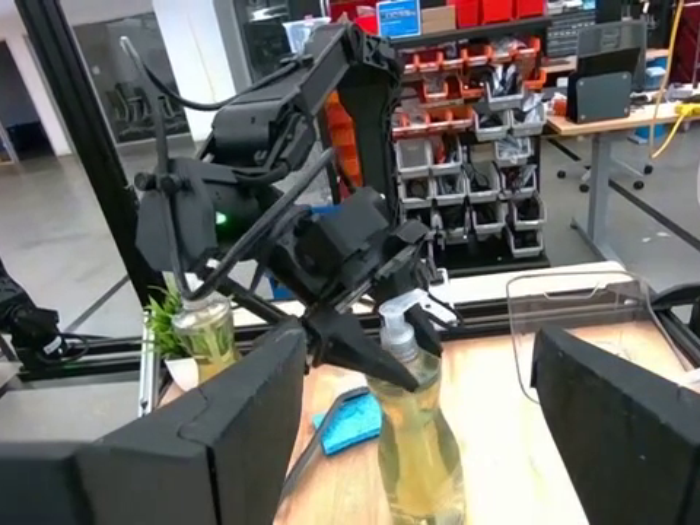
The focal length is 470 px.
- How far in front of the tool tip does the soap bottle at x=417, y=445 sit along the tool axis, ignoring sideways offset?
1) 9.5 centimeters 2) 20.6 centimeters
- 2
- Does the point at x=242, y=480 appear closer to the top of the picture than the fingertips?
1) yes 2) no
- 2
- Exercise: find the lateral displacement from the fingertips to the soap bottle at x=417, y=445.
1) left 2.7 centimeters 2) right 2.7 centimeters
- 2
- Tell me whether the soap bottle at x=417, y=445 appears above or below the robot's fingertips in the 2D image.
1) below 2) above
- 1
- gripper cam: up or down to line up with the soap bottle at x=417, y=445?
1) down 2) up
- 1
